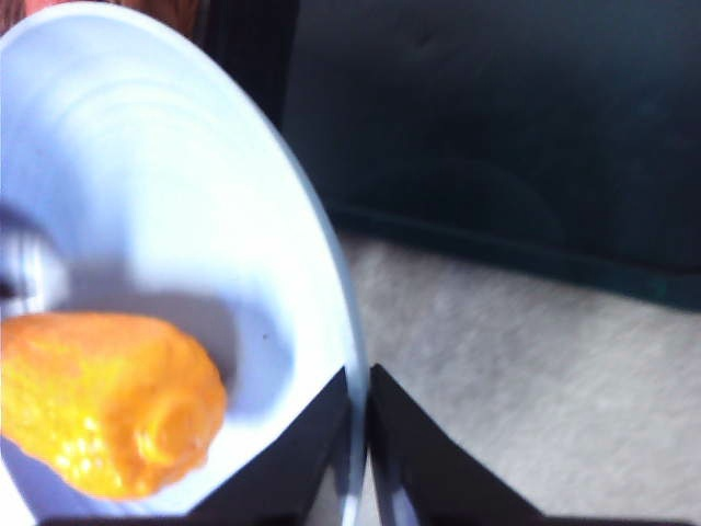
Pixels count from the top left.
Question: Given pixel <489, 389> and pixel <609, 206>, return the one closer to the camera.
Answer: pixel <609, 206>

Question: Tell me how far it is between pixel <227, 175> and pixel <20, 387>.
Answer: 8.0 centimetres

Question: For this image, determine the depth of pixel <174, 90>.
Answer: 12.5 centimetres

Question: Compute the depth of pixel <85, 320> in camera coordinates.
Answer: 14.7 centimetres

